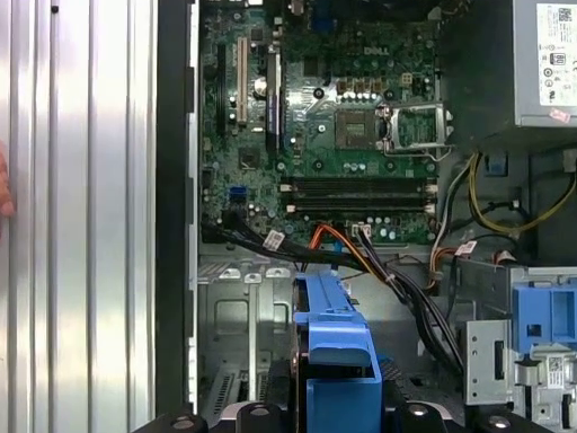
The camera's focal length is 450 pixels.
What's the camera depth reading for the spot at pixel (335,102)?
46.7 cm
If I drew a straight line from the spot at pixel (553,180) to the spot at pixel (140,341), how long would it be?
45.7 cm
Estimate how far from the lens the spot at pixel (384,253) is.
47.2 cm
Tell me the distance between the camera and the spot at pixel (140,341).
47.4 cm
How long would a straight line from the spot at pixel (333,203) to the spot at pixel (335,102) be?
10.8 cm
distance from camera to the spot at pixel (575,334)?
31.3 cm
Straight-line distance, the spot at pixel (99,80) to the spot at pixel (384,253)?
35.6 cm
